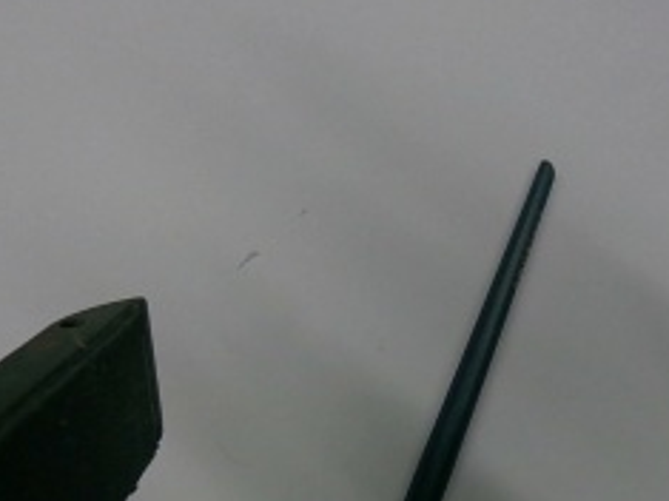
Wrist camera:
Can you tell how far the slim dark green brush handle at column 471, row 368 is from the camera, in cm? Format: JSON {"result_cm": 15.1}
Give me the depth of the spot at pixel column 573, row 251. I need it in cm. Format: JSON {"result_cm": 16.1}
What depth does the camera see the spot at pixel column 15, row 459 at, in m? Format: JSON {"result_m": 0.061}
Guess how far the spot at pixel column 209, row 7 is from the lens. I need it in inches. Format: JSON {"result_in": 7.5}
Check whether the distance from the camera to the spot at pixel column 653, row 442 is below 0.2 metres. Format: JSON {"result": true}
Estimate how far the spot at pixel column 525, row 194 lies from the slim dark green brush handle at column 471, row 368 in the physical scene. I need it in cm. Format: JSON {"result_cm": 5.1}
